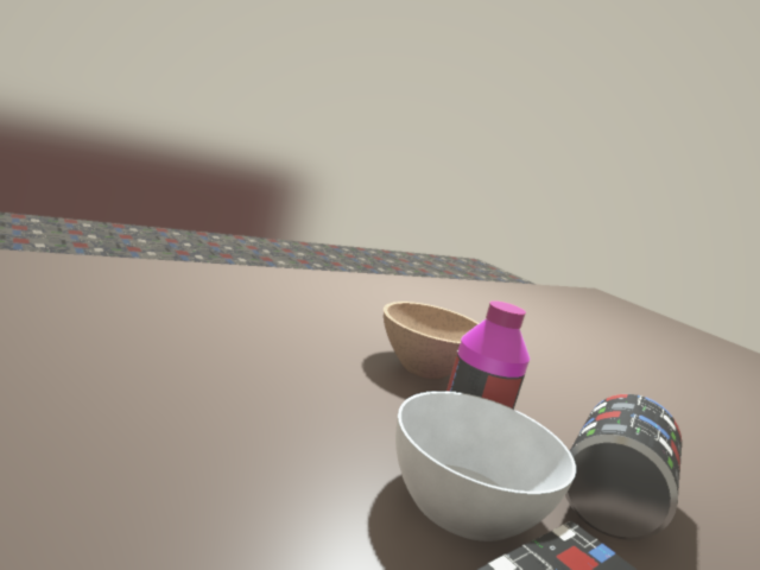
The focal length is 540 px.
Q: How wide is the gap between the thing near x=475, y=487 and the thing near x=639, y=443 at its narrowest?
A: Approximately 0.8 cm
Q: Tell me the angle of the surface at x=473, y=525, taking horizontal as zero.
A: Approximately 62 degrees
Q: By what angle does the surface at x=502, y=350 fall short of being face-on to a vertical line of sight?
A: Approximately 56 degrees
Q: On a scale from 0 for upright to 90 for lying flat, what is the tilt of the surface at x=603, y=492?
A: Approximately 0 degrees
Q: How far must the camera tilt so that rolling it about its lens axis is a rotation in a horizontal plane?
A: Approximately 76 degrees
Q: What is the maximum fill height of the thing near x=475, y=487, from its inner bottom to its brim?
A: Approximately 5.1 cm
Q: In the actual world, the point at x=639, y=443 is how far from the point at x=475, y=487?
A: Approximately 12.9 cm
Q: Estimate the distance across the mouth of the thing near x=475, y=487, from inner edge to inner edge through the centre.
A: Approximately 11.8 cm
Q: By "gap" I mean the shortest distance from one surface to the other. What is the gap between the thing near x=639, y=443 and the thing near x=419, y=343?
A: Approximately 12.1 cm
